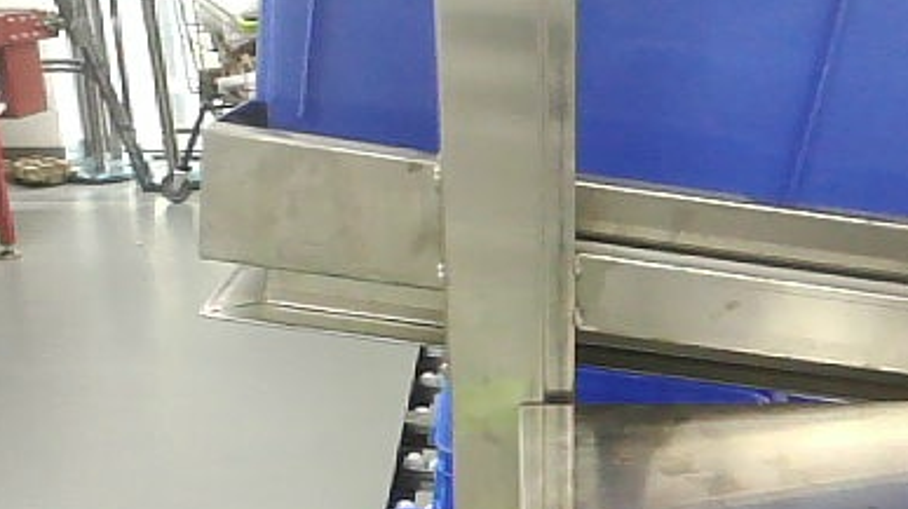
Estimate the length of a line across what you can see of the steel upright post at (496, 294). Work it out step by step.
Physical size ≈ 5.9 cm
Edge pixels: (446, 294), (573, 294)
Size in the image = 573 − 446 = 127 px
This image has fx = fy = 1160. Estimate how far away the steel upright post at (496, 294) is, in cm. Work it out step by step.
Depth = focal length × physical size / size in the image = 1160 × 5.9 / 127 = 53.9 cm
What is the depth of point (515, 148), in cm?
51.4
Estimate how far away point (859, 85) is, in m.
0.646
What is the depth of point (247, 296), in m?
0.631
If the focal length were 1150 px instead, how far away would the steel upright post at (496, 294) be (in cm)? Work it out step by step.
Depth = focal length × physical size / size in the image = 1150 × 5.9 / 127 = 53.4 cm
